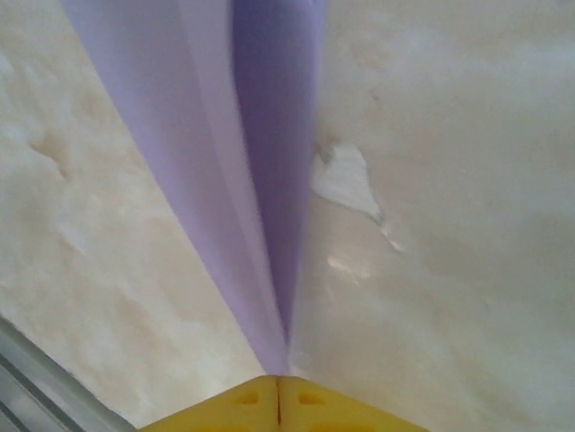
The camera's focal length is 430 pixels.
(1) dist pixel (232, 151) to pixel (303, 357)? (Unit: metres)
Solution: Somewhere around 0.05 m.
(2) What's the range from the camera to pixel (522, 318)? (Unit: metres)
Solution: Its depth is about 0.07 m.
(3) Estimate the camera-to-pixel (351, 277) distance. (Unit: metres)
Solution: Approximately 0.09 m.
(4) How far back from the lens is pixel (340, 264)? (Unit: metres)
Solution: Approximately 0.09 m.
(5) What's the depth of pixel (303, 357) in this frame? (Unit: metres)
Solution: That's 0.10 m.
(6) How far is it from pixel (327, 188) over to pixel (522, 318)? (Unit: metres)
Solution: The distance is about 0.04 m.
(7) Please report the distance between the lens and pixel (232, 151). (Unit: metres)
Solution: The depth is 0.08 m.
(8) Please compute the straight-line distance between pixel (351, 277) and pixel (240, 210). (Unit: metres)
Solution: Roughly 0.03 m.
